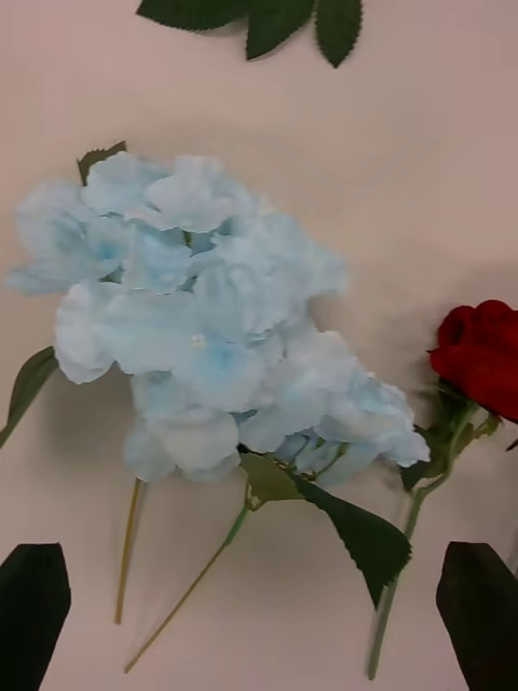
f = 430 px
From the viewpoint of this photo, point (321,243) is 27.6 cm away.
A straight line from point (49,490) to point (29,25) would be 27.6 cm long.
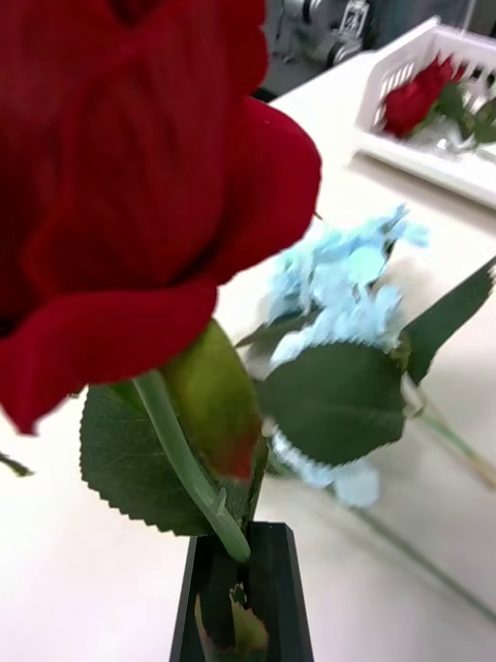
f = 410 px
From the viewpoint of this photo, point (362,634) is 26.4 cm away.
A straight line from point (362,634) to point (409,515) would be 8.9 cm long.
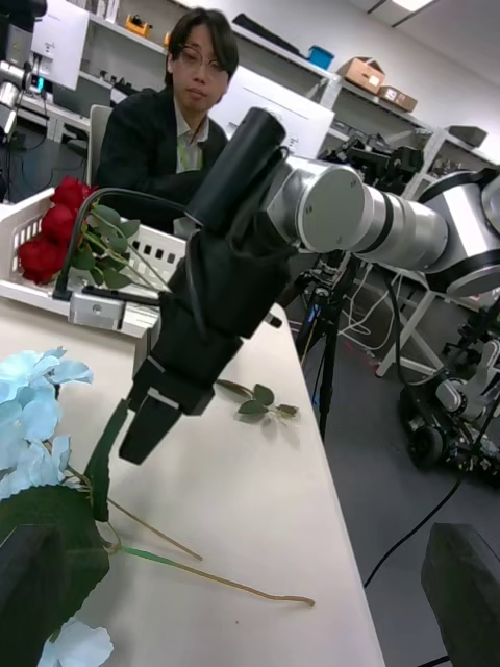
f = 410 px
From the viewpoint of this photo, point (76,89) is 259.2 cm away.
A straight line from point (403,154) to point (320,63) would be 491.7 cm long.
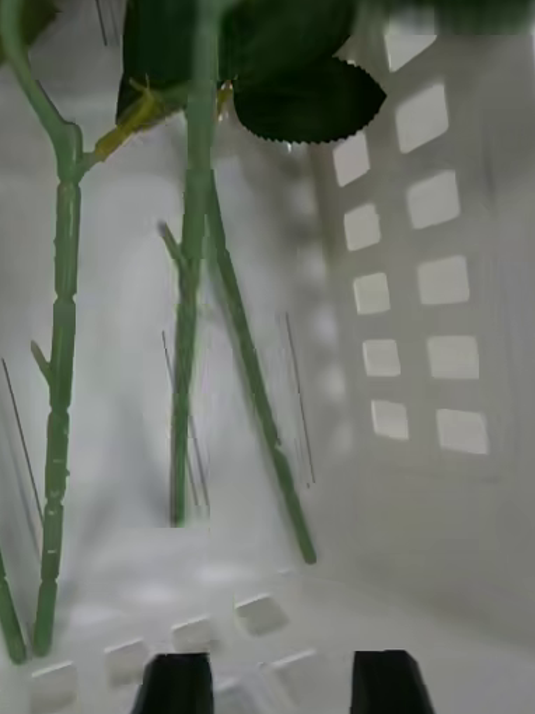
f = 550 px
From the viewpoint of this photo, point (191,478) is 21.1 cm away.
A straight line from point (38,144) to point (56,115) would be 1.2 cm long.
